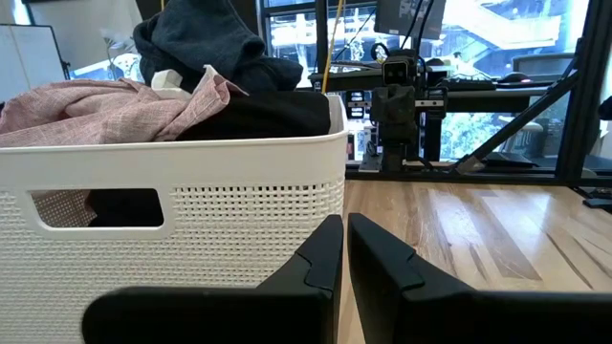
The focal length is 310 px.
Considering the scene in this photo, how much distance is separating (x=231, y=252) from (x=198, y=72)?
0.596 ft

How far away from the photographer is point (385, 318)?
0.063 m

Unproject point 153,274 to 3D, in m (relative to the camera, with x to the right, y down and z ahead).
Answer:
(-0.100, 0.064, 0.198)

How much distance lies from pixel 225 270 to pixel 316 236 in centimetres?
13.1

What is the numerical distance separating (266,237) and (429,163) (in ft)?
2.468

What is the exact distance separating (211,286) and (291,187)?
3.42 inches

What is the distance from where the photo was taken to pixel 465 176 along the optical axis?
2.617ft

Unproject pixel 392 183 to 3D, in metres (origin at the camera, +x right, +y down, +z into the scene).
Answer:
(0.220, 0.024, 0.817)

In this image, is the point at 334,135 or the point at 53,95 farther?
the point at 53,95

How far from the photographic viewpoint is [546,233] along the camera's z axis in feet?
1.721

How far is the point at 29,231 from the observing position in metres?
0.192

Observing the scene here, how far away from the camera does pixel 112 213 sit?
248 mm

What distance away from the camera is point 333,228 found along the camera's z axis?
0.291 ft

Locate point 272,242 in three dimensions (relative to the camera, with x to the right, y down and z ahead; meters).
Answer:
(-0.022, 0.040, 0.184)

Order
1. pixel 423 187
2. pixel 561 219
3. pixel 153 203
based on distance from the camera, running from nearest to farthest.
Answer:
1. pixel 153 203
2. pixel 561 219
3. pixel 423 187

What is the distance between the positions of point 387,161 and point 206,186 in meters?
0.709

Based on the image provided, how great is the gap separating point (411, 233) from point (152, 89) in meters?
0.459

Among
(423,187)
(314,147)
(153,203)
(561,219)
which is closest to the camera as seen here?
(314,147)

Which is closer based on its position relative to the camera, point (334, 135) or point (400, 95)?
point (334, 135)

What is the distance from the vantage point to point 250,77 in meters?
0.282

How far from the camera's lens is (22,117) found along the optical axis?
265 mm

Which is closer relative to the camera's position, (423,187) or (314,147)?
(314,147)

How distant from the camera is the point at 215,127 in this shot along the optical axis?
0.248m
